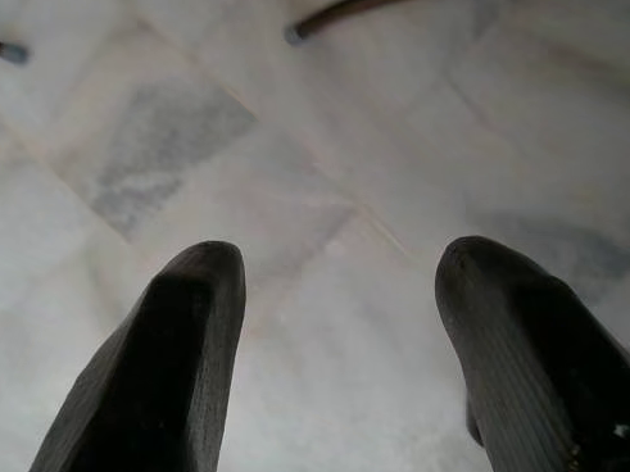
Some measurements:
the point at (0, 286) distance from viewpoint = 77.6 cm
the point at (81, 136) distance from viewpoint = 76.4 cm
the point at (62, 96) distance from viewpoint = 77.8 cm
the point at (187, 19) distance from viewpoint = 75.7 cm
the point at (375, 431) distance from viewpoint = 65.3 cm
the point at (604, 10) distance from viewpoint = 80.3 cm
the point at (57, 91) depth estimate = 78.1 cm
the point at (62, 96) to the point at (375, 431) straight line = 65.1 cm
